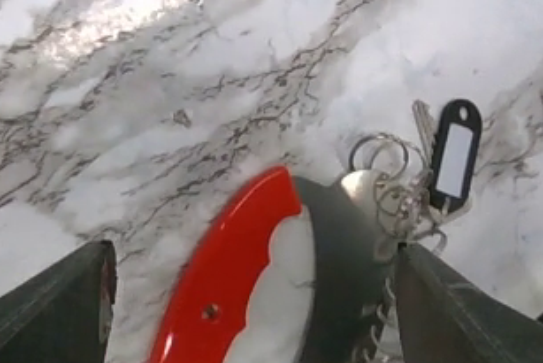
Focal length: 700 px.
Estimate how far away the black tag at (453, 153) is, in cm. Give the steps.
True size ≈ 5.1 cm
Edges: (440, 215), (465, 99)
Size in pixels = √((465 − 440)² + (215 − 99)²) = 119 px
Distance = focal length × true size ÷ size in pixels = 700 × 5.1 ÷ 119 = 30.0 cm
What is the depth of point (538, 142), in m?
0.32
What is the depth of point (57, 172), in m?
0.23
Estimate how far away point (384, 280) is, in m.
0.28
